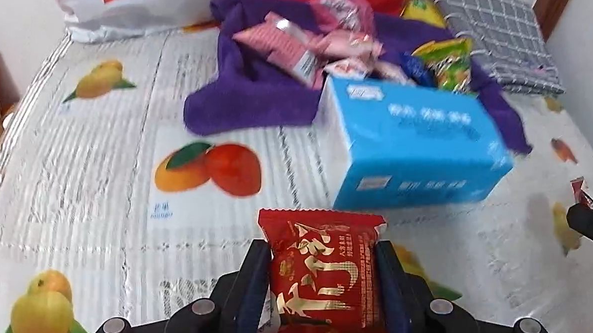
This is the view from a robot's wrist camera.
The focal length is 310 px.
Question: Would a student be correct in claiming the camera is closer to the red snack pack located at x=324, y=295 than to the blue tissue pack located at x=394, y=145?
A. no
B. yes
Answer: B.

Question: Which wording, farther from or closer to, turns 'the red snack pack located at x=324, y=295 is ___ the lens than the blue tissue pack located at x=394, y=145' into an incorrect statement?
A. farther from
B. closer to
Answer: A.

